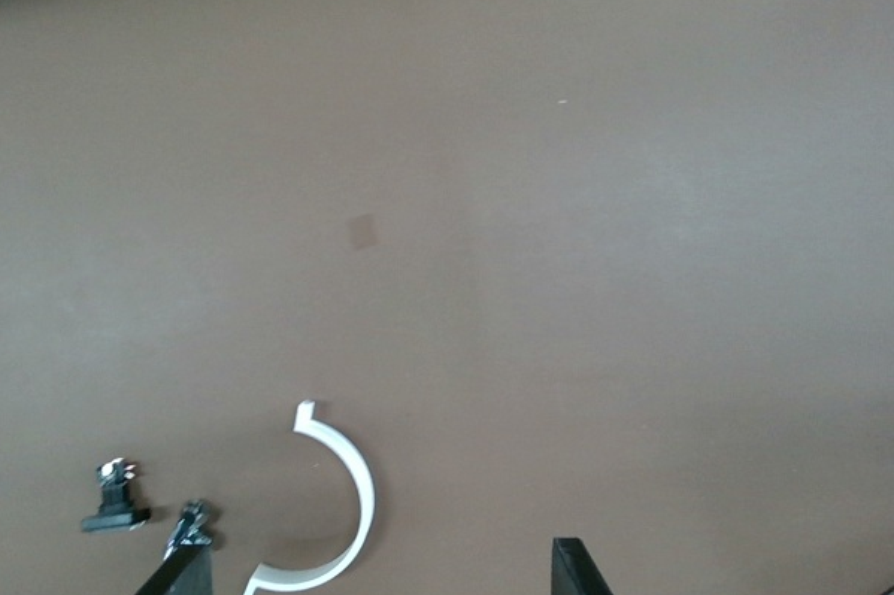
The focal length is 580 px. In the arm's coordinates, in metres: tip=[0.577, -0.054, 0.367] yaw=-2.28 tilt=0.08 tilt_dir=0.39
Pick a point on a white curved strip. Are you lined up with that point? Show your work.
White curved strip: at (269, 579)
Where the gripper would land: (438, 381)
Error right in the picture ≈ -0.160 m
Error up in the picture ≈ -0.184 m
Picture right, in the arm's axes = (cos(yaw), sin(yaw)) = (cos(-2.28), sin(-2.28)) = (-0.651, -0.759)
Picture up, in the arm's axes = (-sin(yaw), cos(yaw)) = (0.759, -0.651)
Move = error right * picture right + error up * picture up = -0.160 * (-0.651, -0.759) + (-0.184) * (0.759, -0.651) = (-0.035, 0.241) m
Target = tip + move = (0.577, -0.054) + (-0.035, 0.241) = (0.542, 0.187) m
Distance to move = sqrt((-0.035)^2 + 0.241^2) = 0.244 m
Lined up (within 0.02 m)? 0.244 >= 0.02, so no
